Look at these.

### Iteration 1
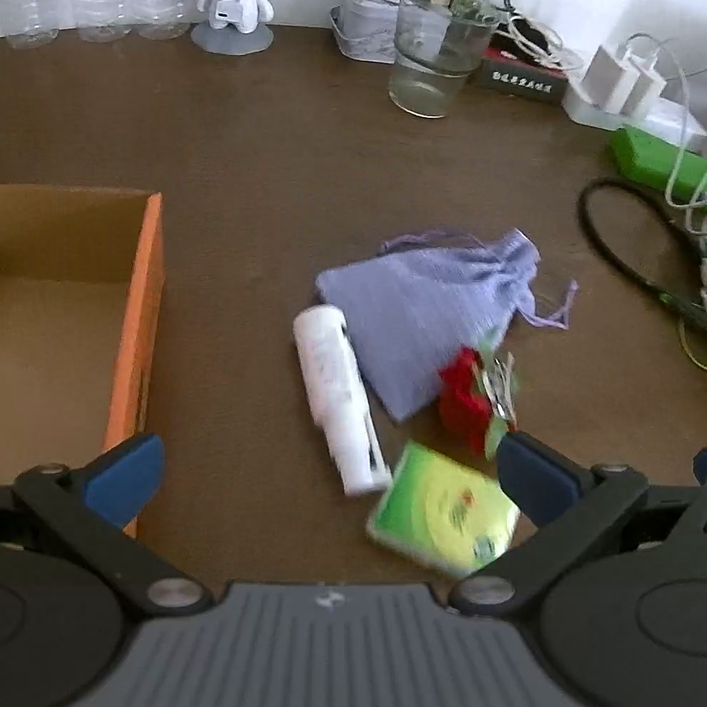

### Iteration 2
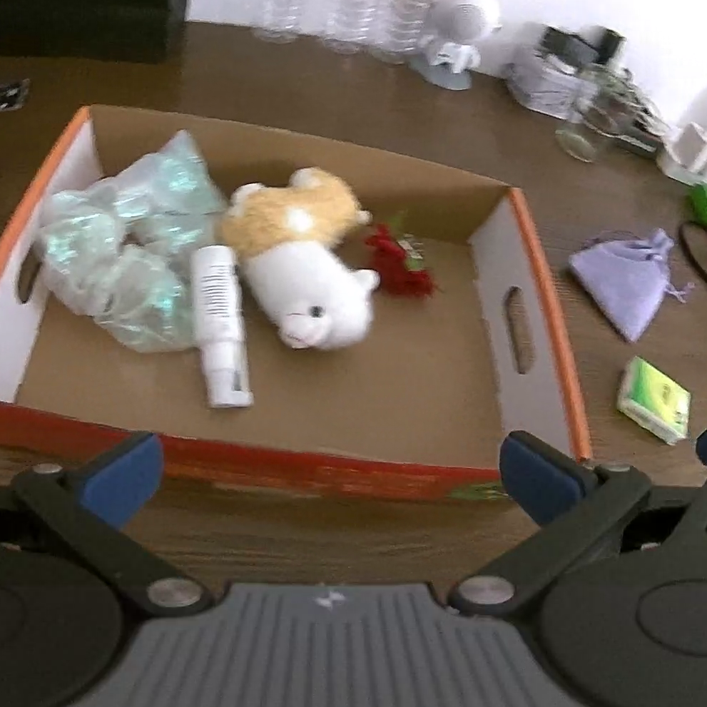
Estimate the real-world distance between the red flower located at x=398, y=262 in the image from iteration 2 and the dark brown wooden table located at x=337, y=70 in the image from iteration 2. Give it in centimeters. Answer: Straight line: 33.3 cm.
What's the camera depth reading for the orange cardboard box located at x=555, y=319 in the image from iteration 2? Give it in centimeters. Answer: Depth: 31.6 cm.
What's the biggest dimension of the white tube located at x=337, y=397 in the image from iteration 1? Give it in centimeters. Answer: It comes to about 10.1 cm.
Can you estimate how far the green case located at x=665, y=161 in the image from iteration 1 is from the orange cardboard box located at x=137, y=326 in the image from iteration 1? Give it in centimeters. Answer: 51.4 cm
